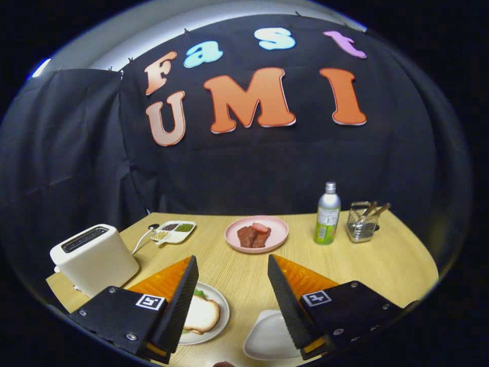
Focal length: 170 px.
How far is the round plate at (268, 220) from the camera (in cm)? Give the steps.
True size ≈ 20.8 cm
Edges: (224, 234), (287, 234)
Apparent size = 287 − 224 = 63 px
Depth = focal length × true size / apparent size = 170 × 20.8 / 63 = 56.1 cm
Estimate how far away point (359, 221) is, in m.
0.357
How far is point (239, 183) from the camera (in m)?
0.793
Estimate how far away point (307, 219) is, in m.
0.567
